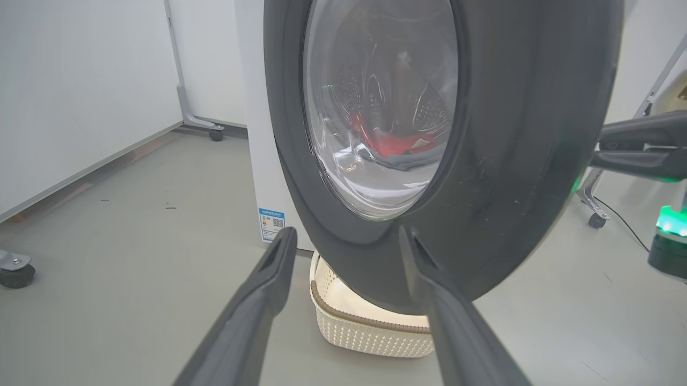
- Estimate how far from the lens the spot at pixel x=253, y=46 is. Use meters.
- 0.372 m.
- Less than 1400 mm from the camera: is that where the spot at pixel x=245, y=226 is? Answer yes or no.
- Yes.
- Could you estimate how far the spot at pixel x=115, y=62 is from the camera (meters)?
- 0.675 m.
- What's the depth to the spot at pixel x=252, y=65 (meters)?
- 0.389 m.
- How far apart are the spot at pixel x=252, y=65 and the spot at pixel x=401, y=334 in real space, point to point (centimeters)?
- 45.5 cm.
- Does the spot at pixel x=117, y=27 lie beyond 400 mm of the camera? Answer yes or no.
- Yes.
